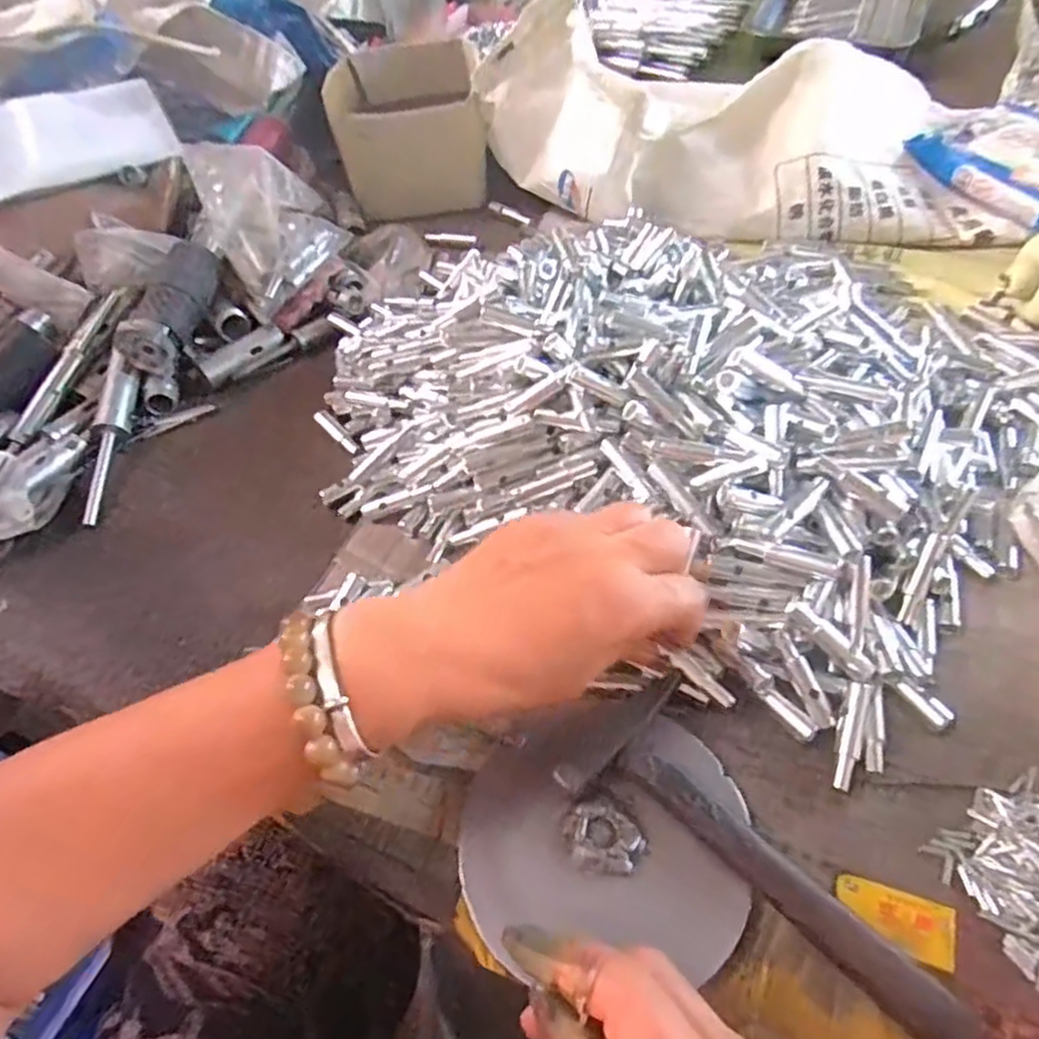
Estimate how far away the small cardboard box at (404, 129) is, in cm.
71.1
